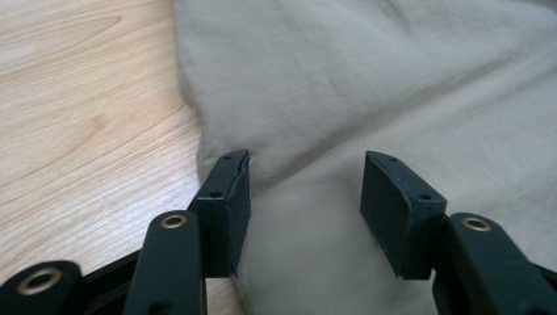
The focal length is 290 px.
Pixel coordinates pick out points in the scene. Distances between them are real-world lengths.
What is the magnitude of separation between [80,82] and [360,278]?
0.15m

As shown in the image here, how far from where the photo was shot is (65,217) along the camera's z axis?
0.351 feet

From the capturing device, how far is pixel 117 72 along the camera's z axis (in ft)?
0.45

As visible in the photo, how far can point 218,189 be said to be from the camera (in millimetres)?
75

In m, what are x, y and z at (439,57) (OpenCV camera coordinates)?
(0.075, -0.046, 0.130)

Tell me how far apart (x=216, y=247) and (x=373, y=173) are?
0.169 feet

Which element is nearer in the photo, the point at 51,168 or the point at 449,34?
the point at 51,168

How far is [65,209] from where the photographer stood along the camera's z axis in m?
0.11

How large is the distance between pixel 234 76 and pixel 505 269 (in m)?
0.11

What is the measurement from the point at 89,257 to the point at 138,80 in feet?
0.26

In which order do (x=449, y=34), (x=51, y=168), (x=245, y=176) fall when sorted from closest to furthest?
(x=245, y=176), (x=51, y=168), (x=449, y=34)

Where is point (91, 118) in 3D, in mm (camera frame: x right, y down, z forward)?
(-83, -17, 126)

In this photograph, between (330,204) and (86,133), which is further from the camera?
(86,133)

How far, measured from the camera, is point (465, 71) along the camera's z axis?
127 mm

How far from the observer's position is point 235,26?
13.5 cm

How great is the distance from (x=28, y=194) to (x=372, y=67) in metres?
0.15

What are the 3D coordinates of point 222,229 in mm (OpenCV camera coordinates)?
(-14, 18, 72)

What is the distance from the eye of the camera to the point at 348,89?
115mm

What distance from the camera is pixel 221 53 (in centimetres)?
12.9

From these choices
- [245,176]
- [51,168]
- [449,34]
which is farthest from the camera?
[449,34]

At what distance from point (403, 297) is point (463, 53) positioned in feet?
0.37

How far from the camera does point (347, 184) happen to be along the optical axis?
9.8 centimetres
